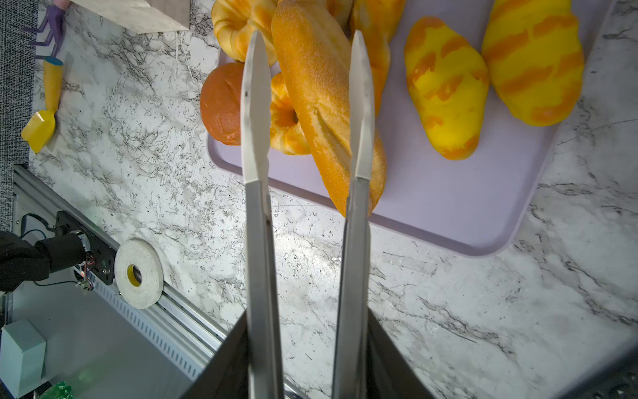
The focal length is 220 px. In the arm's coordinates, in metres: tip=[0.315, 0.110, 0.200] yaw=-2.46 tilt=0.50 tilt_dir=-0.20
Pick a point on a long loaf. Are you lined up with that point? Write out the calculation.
Long loaf: at (324, 103)
Going straight down, the gripper lands at: (357, 222)
Error right in the image ~ -0.016 m
Error up in the image ~ 0.108 m
Image right, in the arm's axes = (cos(yaw), sin(yaw)) = (cos(-2.46), sin(-2.46)) = (-0.777, -0.630)
Image up, in the arm's axes = (-sin(yaw), cos(yaw)) = (0.630, -0.777)
Move = error right * image right + error up * image up = -0.016 * (-0.777, -0.630) + 0.108 * (0.630, -0.777) = (0.080, -0.074) m
Goal = tip + move = (0.315, 0.110) + (0.080, -0.074) = (0.395, 0.036) m
Length of the move = sqrt(0.080**2 + (-0.074)**2) = 0.109 m
Lined up (within 0.02 m)? 0.109 >= 0.02, so no
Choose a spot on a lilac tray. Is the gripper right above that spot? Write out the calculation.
Lilac tray: at (449, 207)
Going straight down, the gripper lands at: (357, 222)
Error right in the image ~ 0.096 m
Error up in the image ~ 0.023 m
Image right, in the arm's axes = (cos(yaw), sin(yaw)) = (cos(-2.46), sin(-2.46)) = (-0.777, -0.630)
Image up, in the arm's axes = (-sin(yaw), cos(yaw)) = (0.630, -0.777)
Move = error right * image right + error up * image up = 0.096 * (-0.777, -0.630) + 0.023 * (0.630, -0.777) = (-0.060, -0.078) m
Goal = tip + move = (0.315, 0.110) + (-0.060, -0.078) = (0.255, 0.032) m
Length of the move = sqrt((-0.060)**2 + (-0.078)**2) = 0.098 m
Lined up (within 0.02 m)? 0.098 >= 0.02, so no
